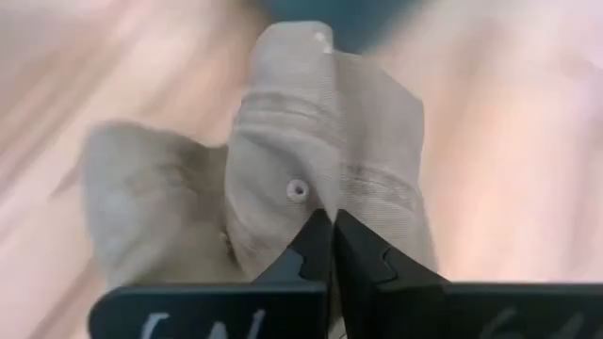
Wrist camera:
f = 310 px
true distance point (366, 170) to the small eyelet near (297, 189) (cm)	3.0
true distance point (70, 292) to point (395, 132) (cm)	18.0
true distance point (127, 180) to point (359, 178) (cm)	10.3
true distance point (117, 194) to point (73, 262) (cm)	6.0
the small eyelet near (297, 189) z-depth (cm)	11.4
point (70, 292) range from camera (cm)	15.4
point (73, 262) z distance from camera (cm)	16.0
